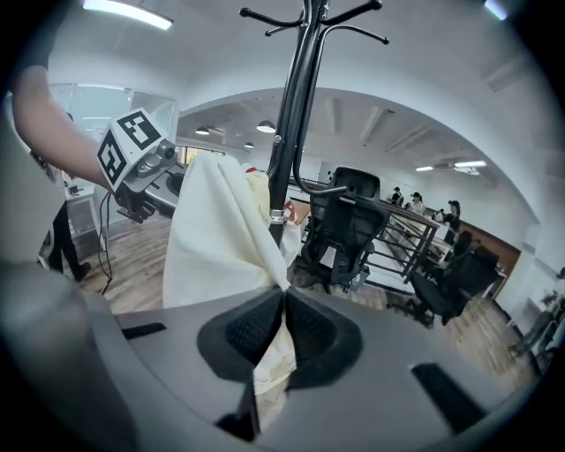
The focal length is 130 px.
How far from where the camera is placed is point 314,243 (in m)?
1.029

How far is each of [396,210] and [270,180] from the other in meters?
1.653

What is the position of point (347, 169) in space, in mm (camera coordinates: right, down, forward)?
(387, -335, 741)

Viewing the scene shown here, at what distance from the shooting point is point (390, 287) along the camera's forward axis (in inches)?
52.91

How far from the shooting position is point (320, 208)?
0.867 m

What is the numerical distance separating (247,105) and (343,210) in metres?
5.244

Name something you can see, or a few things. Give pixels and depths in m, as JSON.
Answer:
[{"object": "coat stand", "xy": [291, 114], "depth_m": 0.164}]

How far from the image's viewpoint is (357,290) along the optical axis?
1330mm

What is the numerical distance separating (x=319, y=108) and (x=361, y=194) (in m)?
4.820

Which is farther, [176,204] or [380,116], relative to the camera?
[380,116]

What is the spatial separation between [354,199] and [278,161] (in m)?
0.643

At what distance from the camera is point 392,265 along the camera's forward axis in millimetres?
1739

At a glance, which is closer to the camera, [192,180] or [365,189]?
[192,180]

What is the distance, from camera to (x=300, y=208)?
4.016ft

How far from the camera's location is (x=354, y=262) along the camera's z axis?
2.943ft

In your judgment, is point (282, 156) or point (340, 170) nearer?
point (282, 156)

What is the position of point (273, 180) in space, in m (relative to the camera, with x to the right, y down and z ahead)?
(-0.018, -0.071, 0.209)

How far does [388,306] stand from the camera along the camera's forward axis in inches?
43.67
